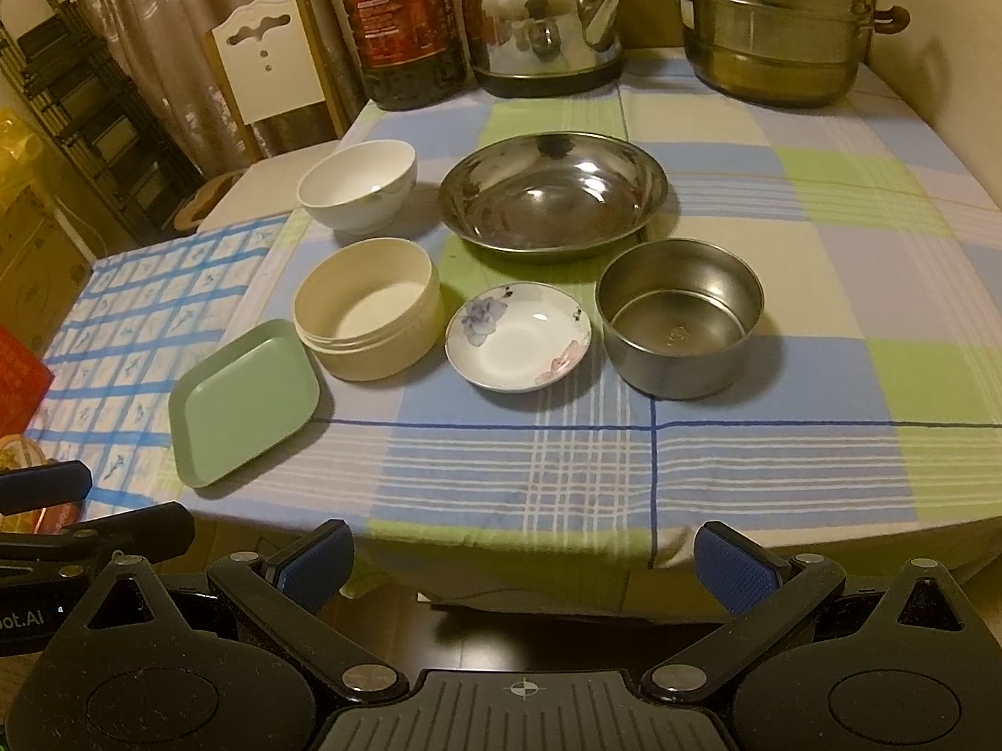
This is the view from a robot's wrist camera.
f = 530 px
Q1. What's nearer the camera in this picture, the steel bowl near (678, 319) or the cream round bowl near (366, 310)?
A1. steel bowl

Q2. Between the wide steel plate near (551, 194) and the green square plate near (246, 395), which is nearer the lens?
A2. green square plate

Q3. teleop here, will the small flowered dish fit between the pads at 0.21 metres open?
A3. yep

